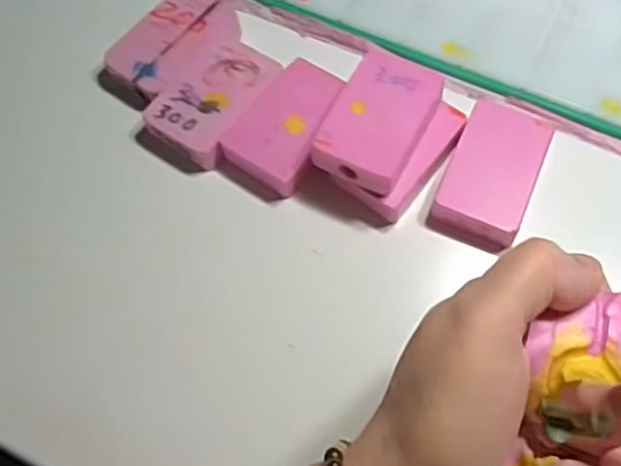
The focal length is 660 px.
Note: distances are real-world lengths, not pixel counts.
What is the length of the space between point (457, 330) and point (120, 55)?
255mm

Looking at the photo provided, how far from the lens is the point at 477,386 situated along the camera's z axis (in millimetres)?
199

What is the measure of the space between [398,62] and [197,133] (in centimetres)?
10.9

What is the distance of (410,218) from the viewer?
13.22 inches

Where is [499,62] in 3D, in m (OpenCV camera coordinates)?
(0.108, -0.098, 0.359)

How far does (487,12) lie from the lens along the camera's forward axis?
0.372 metres

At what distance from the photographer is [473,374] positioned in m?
0.199

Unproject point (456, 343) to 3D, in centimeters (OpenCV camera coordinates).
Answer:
(4.5, 3.3, 20.2)

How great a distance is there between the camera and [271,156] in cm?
33.5

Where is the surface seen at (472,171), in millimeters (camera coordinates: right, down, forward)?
(82, -31, 323)

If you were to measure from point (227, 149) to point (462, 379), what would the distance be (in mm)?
188

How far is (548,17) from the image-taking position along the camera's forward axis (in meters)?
0.367

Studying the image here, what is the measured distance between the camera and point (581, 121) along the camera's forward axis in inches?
13.47

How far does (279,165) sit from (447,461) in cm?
17.6

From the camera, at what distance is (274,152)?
13.22 inches

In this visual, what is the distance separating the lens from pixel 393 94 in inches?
12.68
